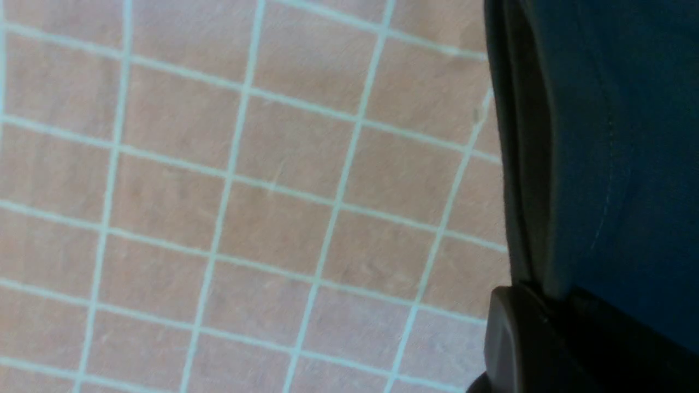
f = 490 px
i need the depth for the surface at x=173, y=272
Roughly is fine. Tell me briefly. About 23 cm.
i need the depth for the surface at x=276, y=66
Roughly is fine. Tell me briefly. About 20 cm.
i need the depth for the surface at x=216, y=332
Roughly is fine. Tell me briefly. About 23 cm.
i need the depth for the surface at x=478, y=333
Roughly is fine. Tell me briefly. About 23 cm.
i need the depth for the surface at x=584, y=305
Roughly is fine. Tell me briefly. About 10 cm.
